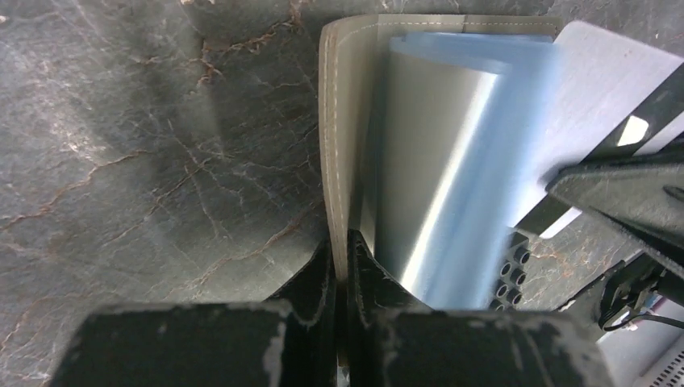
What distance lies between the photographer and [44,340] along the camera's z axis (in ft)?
0.37

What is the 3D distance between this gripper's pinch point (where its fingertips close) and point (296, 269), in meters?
0.02

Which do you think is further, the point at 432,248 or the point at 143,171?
the point at 432,248

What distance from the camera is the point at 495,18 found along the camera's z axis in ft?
0.48

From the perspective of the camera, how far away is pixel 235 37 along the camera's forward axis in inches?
4.07

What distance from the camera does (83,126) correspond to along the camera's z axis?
9.5 cm

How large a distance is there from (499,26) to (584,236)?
208 mm

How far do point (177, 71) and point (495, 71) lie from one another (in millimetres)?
94

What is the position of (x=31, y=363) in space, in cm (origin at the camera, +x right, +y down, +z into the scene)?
(-10.3, 5.5, 11.3)

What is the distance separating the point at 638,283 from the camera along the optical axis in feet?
1.18

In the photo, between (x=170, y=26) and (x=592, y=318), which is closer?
(x=170, y=26)

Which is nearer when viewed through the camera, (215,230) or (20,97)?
(20,97)

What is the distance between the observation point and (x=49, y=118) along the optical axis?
3.55 inches

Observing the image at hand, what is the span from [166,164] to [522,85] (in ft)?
0.37

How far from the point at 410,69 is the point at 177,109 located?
0.07 m

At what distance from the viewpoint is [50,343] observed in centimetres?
11.3

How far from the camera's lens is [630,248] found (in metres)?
0.34

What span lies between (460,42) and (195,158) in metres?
0.09

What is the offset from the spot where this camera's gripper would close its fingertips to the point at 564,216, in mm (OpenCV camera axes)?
(96, -9, 1)

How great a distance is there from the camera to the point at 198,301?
133mm

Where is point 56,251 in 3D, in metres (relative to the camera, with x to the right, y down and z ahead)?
(-0.087, 0.017, 0.103)

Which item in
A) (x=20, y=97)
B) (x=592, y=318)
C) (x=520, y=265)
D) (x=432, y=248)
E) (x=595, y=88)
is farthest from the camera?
(x=592, y=318)

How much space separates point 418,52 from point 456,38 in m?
0.02

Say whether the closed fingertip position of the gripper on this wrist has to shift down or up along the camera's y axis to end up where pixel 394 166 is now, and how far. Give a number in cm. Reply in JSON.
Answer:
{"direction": "up", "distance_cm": 2.9}

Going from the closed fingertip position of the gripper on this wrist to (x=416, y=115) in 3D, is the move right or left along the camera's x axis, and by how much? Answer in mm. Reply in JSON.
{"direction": "right", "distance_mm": 25}

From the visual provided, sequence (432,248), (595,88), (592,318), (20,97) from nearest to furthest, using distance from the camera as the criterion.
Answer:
(20,97) → (595,88) → (432,248) → (592,318)

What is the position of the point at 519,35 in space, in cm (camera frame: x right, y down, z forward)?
(7.6, -7.1, 15.4)
